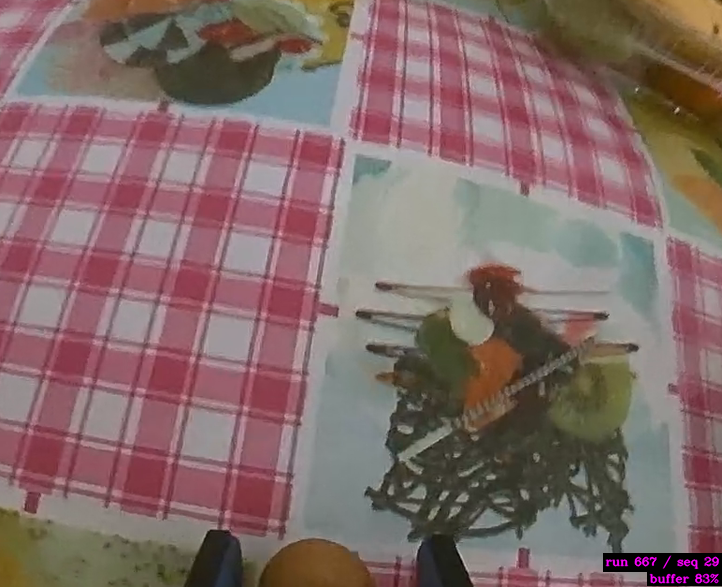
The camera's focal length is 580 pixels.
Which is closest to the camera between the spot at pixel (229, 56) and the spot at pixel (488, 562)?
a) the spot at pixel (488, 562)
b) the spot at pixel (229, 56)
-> a
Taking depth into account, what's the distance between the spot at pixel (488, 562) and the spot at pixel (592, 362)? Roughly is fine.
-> 3 in
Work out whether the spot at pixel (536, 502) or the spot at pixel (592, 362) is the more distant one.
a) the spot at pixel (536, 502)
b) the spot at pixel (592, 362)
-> b
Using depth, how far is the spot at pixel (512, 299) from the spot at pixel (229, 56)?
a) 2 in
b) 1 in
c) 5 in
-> c
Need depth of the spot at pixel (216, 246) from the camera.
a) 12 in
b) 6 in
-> b
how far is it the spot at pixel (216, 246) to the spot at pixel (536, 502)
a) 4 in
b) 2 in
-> a
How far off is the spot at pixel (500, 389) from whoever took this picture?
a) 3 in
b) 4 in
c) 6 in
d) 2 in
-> c
